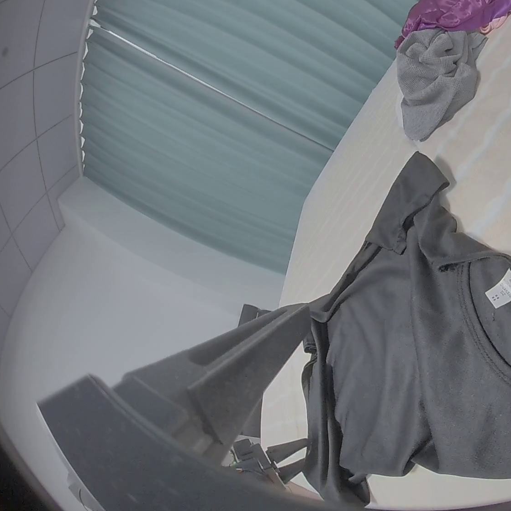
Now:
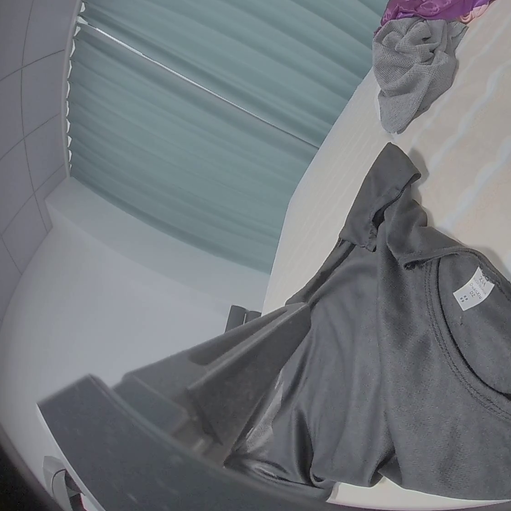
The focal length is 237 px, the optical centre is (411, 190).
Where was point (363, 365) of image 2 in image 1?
[397, 360]
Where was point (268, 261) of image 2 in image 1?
[282, 261]
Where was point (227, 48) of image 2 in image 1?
[241, 51]
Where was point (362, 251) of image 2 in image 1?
[389, 254]
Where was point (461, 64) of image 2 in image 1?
[483, 76]
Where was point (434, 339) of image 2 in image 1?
[467, 335]
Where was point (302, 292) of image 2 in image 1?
[331, 294]
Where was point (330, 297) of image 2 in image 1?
[356, 297]
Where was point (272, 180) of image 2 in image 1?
[286, 181]
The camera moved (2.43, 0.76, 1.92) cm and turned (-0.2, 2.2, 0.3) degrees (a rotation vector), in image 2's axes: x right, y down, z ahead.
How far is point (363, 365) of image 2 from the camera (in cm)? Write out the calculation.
In image 1: (397, 360)
Lens distortion: too large to triangulate
Depth by eye ≈ 19.7 cm
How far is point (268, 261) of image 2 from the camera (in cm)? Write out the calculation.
In image 1: (282, 261)
Lens distortion: too large to triangulate
Depth by eye ≈ 222.5 cm
